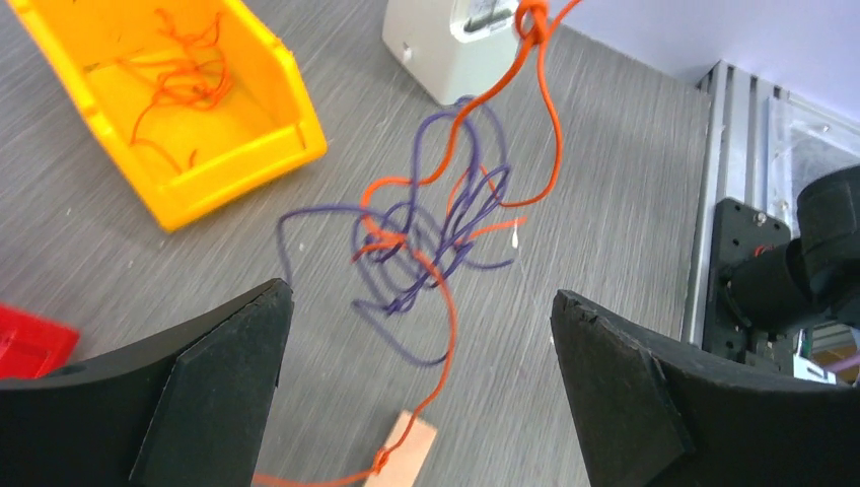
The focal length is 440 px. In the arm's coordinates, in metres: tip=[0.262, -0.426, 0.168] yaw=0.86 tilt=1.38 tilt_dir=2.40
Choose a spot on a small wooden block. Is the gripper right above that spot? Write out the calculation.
Small wooden block: pixel (419, 440)
Going straight down, the gripper lands at: (382, 386)
Gap right in the picture ~ 0.022 m
Gap up in the picture ~ -0.034 m
Picture right, in the arm's axes = (cos(yaw), sin(yaw)) = (cos(0.86), sin(0.86)) = (0.652, 0.758)
Picture up, in the arm's axes = (-sin(yaw), cos(yaw)) = (-0.758, 0.652)
Move = gap right * picture right + gap up * picture up = 0.022 * (0.652, 0.758) + (-0.034) * (-0.758, 0.652) = (0.040, -0.005) m
Target = tip + move = (0.262, -0.426) + (0.040, -0.005) = (0.302, -0.431) m
Distance to move = sqrt(0.040**2 + (-0.005)**2) = 0.040 m
Lined up (within 0.02 m)? 0.040 >= 0.02, so no
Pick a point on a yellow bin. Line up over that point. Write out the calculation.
Yellow bin: pixel (195, 149)
Going straight down, the gripper lands at: (382, 386)
Gap right in the picture ~ -0.149 m
Gap up in the picture ~ 0.162 m
Picture right, in the arm's axes = (cos(yaw), sin(yaw)) = (cos(0.86), sin(0.86)) = (0.652, 0.758)
Picture up, in the arm's axes = (-sin(yaw), cos(yaw)) = (-0.758, 0.652)
Move = gap right * picture right + gap up * picture up = -0.149 * (0.652, 0.758) + 0.162 * (-0.758, 0.652) = (-0.220, -0.007) m
Target = tip + move = (0.262, -0.426) + (-0.220, -0.007) = (0.042, -0.433) m
Distance to move = sqrt((-0.220)**2 + (-0.007)**2) = 0.220 m
Lined up before the move (within 0.02 m)? 0.220 >= 0.02, so no
